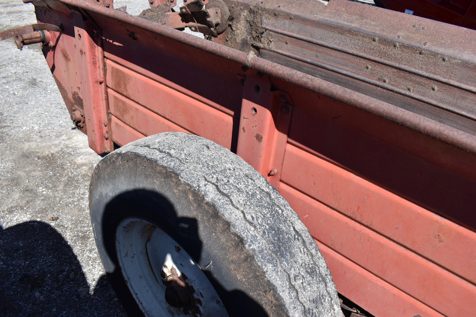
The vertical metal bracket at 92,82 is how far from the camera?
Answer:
1.462 metres
